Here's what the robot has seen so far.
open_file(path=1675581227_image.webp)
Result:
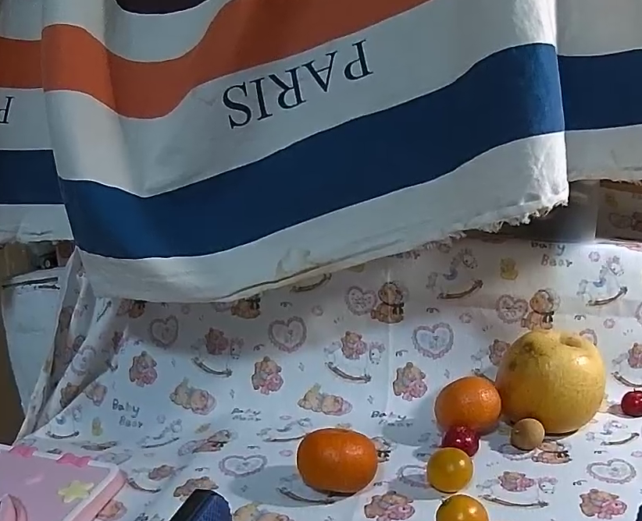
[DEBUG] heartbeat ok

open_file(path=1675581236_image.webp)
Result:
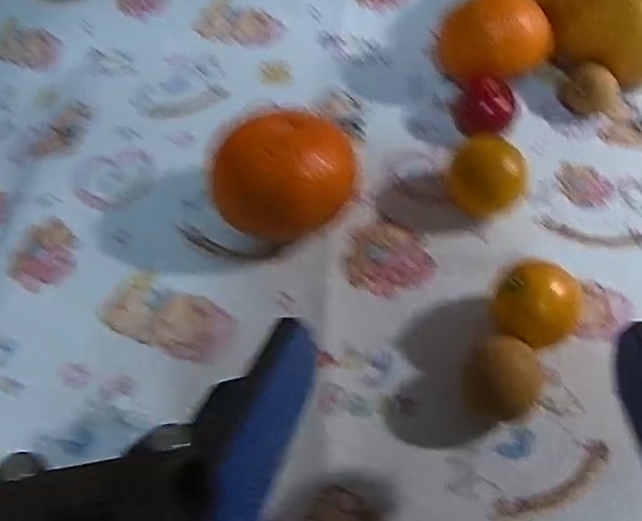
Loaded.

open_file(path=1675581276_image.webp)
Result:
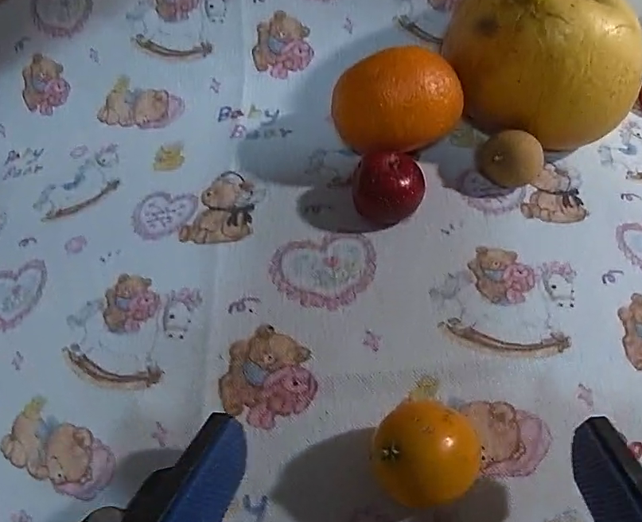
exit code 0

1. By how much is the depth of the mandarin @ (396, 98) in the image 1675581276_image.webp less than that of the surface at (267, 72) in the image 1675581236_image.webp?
9.0 cm.
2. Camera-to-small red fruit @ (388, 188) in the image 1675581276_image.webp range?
Roughly 16.6 cm.
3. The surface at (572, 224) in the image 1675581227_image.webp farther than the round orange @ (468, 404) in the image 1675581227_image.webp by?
Roughly 6.3 cm.
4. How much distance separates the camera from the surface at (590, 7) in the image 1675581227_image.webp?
Roughly 31.4 cm.
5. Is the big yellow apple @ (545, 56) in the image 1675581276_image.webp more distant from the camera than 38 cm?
No.
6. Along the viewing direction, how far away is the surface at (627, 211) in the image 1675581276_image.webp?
Roughly 17.4 cm.
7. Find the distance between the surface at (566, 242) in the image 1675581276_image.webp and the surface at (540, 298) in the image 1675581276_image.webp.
Roughly 3.0 cm.
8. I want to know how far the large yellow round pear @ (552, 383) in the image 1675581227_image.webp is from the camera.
Roughly 30.4 cm.
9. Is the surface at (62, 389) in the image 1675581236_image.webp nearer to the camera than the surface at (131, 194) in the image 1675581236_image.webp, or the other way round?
The surface at (62, 389) in the image 1675581236_image.webp.
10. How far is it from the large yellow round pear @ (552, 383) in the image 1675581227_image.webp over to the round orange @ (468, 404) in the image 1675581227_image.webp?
Roughly 6.4 cm.
